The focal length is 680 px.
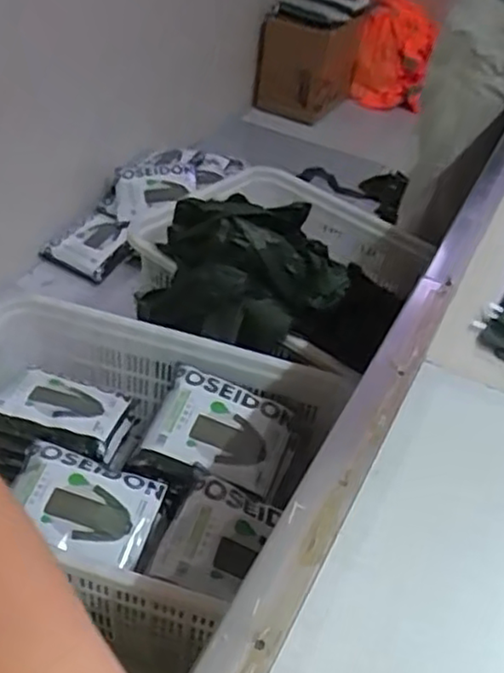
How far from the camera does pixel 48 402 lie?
4.352 feet

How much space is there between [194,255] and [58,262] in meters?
0.790

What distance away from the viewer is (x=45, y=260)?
214.7 cm

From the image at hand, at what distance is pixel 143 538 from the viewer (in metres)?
1.179

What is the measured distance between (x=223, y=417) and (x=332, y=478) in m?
0.691

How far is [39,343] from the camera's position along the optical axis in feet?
4.744

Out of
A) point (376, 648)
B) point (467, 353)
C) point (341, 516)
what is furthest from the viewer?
point (467, 353)

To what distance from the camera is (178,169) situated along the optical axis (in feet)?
7.650

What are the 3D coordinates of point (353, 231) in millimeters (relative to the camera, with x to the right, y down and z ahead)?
(276, -281, 1943)

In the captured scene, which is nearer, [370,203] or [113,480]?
[113,480]

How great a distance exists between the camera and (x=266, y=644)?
48.8cm

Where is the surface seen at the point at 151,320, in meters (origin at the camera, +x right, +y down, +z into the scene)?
(-0.211, -0.031, 1.431)

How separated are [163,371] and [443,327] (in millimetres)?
729

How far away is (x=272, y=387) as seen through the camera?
4.521 ft

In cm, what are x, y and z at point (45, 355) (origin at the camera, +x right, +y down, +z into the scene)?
(-44.2, 4.2, 144.6)

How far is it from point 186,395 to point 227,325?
0.202m

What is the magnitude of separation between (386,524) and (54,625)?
1.279ft

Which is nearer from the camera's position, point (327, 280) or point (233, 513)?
point (233, 513)

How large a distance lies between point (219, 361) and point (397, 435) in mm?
735

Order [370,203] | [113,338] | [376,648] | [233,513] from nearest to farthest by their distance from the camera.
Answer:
1. [376,648]
2. [233,513]
3. [113,338]
4. [370,203]

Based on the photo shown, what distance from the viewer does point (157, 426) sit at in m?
1.316

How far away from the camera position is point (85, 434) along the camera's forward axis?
1.296 meters

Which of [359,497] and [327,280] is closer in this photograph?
[359,497]
